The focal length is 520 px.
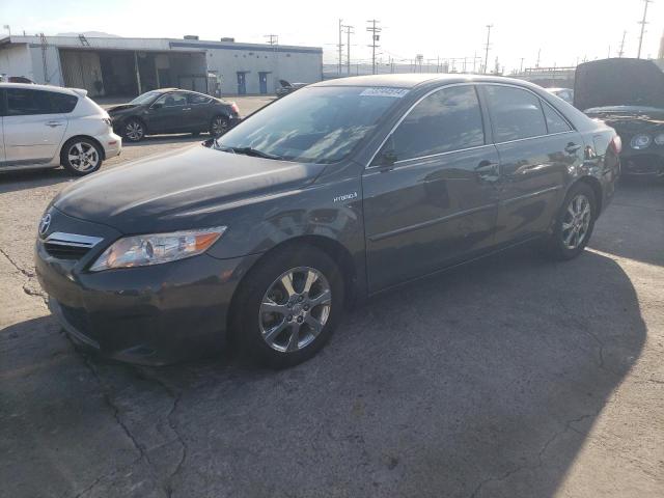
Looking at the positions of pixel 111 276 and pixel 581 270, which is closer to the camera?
pixel 111 276

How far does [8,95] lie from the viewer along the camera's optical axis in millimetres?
8109

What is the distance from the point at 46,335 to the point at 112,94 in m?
41.2

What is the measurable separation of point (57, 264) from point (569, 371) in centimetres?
292

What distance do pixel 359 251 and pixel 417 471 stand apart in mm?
1314

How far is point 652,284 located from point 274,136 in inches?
130

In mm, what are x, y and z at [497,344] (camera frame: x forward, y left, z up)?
(3385, -1067, -619)

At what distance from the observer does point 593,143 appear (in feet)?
15.6

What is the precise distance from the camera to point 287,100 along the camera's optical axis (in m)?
4.27

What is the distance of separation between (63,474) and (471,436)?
1.85m

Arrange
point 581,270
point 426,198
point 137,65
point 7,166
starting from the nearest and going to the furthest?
point 426,198 → point 581,270 → point 7,166 → point 137,65

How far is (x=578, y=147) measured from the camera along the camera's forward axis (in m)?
4.57

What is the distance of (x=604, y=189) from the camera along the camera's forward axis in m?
4.95

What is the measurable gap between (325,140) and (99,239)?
1.52 metres

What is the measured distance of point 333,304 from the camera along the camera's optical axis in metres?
3.18

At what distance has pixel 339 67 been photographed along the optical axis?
66000 millimetres

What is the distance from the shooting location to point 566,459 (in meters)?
2.39

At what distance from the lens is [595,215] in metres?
5.00

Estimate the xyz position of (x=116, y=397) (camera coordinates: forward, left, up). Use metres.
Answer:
(2.80, 1.15, -0.80)

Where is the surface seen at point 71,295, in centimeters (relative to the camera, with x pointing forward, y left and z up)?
(265, 132, -23)

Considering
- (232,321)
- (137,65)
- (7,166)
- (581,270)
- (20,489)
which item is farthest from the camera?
(137,65)

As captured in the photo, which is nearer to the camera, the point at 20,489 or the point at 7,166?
the point at 20,489
